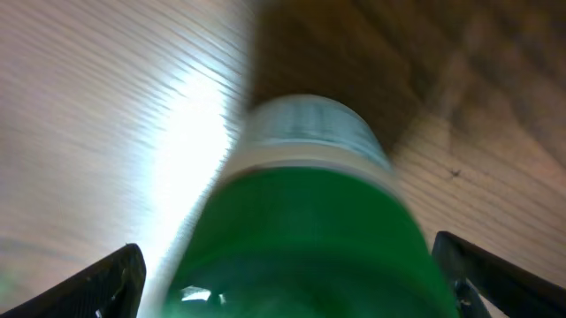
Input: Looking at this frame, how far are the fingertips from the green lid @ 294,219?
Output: 35 mm
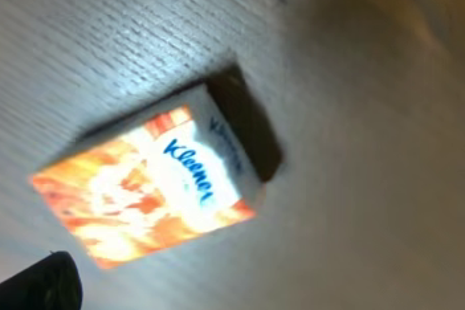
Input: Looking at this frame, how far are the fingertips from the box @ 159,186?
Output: 78 mm
